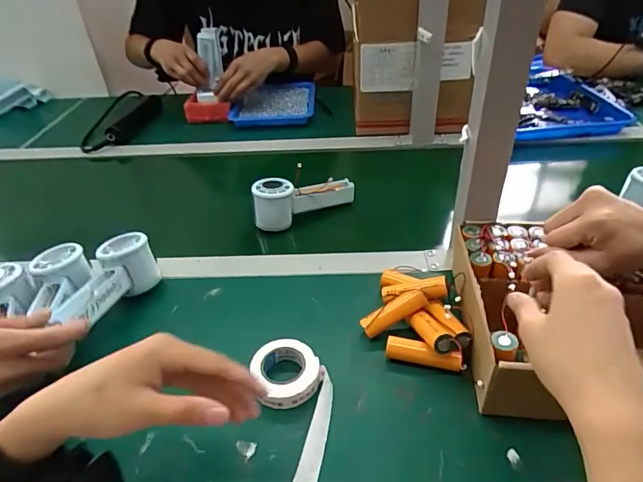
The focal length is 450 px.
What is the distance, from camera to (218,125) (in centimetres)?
90.3

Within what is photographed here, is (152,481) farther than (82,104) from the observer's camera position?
No

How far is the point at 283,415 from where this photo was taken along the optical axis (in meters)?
0.41

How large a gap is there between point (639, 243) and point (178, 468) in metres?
0.43

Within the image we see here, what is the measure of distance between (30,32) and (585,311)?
127.6 cm

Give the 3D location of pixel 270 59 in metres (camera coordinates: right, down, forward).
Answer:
(-0.109, -0.385, 0.944)

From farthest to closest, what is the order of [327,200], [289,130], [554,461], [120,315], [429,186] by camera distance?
[289,130], [429,186], [327,200], [120,315], [554,461]

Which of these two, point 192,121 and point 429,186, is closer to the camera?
point 429,186

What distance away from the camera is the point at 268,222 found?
61.8 cm

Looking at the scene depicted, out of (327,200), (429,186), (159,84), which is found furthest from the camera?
(159,84)

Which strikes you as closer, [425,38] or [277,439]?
[277,439]

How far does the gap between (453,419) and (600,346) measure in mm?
183

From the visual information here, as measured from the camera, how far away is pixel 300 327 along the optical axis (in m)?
0.49

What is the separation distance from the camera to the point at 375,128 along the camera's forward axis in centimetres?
84.6

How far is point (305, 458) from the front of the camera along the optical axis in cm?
36.8

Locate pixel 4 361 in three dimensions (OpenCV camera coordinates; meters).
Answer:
(-0.270, 0.103, 0.379)

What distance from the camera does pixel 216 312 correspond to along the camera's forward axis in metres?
0.52

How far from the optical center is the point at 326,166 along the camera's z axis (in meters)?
0.83

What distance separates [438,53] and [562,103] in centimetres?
35.9

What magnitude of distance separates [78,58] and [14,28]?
156mm

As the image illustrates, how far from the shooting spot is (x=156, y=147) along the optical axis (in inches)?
33.83

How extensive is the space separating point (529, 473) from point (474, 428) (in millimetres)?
51

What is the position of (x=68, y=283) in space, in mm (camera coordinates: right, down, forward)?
(-280, 47, 494)
